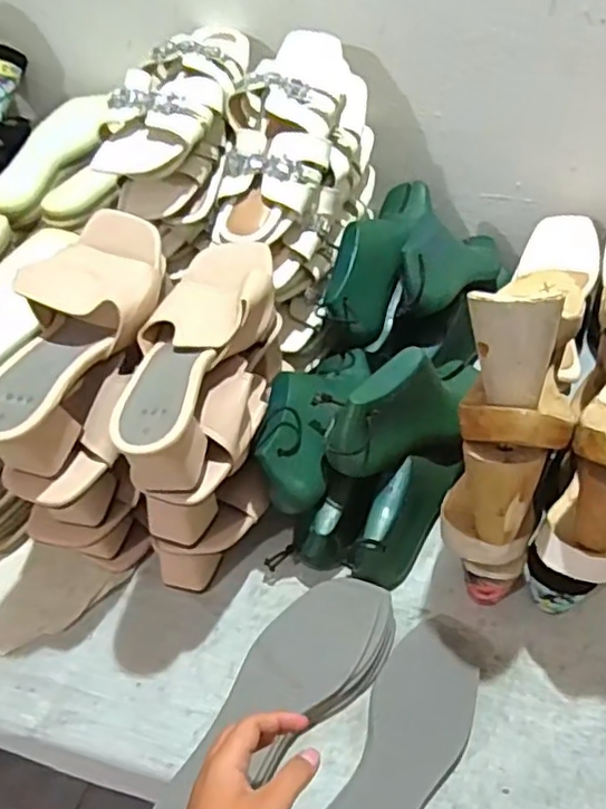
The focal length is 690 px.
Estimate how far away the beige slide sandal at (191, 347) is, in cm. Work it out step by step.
Endpoints: (258, 243), (133, 480)
True span ≈ 21.6 cm
Span in the image = sqrt((258 - 133)^2 + (480 - 243)^2) = 268 px
Distance = focal length * true span / span in the image = 690 * 21.6 / 268 = 55.6 cm
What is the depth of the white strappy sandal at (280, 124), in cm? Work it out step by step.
Endpoints: (303, 29), (259, 242)
True span ≈ 21.4 cm
Span in the image = sqrt((303 - 259)^2 + (242 - 29)^2) = 217 px
Distance = focal length * true span / span in the image = 690 * 21.4 / 217 = 68.0 cm
